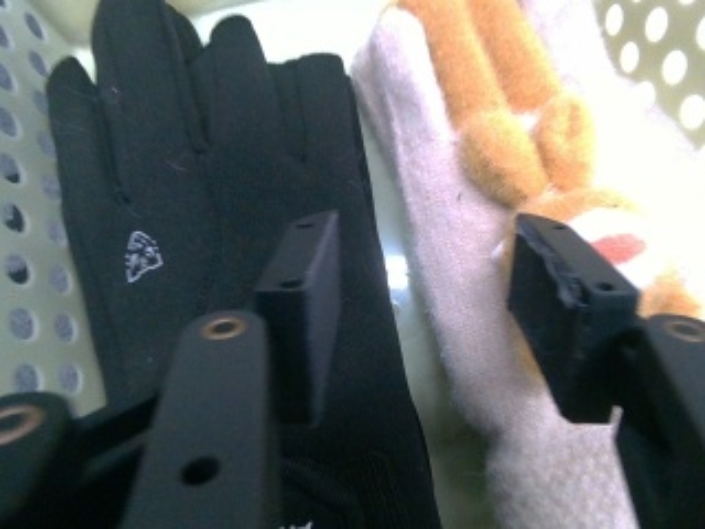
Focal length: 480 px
Q: Camera-wise, point column 659, row 236 or point column 181, row 188, which is closer?
a. point column 659, row 236
b. point column 181, row 188
A: a.
Q: What distance separates point column 380, row 364 from the camera?
a. 0.135 m
b. 0.083 m
A: a.
Q: What's the camera's distance to point column 677, row 40?
a. 0.067 m
b. 0.138 m
c. 0.096 m
A: b.
Q: Distance of point column 309, row 404 relative to point column 536, row 91?
a. 0.187 m
b. 0.061 m
c. 0.328 m
d. 0.107 m
A: d.
Q: depth from camera for point column 18, row 217
a. 0.077 m
b. 0.041 m
c. 0.147 m
A: c.
